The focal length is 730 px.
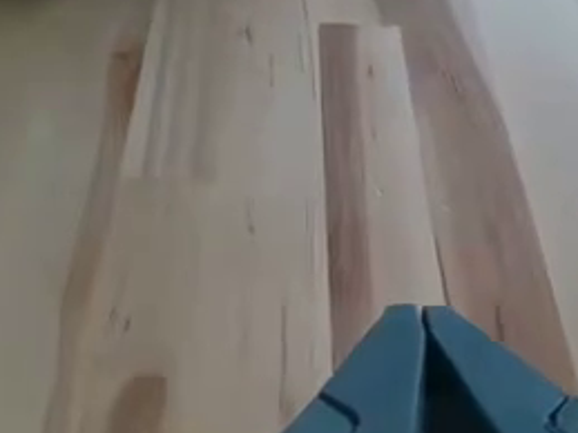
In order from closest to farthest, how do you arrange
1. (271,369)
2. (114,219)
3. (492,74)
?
(271,369) < (114,219) < (492,74)

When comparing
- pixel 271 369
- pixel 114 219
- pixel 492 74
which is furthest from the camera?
pixel 492 74

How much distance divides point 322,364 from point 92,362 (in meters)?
0.079

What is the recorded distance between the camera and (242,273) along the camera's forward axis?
28.2cm

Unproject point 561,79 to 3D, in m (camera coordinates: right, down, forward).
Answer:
(0.141, -0.071, 0.361)

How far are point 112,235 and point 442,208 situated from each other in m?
0.135

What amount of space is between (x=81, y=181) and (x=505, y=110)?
198 mm

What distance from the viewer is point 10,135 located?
13.06 inches

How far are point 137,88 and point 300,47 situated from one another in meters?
0.085

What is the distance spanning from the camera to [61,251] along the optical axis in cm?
28.9

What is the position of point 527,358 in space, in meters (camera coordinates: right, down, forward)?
(0.087, 0.052, 0.257)

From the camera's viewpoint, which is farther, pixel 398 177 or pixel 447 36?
pixel 447 36

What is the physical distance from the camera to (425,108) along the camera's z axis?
1.134ft

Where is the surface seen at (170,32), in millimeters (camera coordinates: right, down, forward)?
(-60, -95, 381)

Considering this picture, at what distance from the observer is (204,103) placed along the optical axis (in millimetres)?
346

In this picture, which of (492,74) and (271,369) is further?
(492,74)

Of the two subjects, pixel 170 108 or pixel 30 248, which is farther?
pixel 170 108

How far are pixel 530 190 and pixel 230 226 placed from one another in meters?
0.131

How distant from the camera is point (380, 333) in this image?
0.093 m

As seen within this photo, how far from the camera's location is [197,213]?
301 millimetres

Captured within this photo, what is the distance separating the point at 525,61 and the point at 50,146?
237mm

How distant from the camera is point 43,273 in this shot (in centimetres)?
28.2

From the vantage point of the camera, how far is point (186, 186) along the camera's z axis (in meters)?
0.311
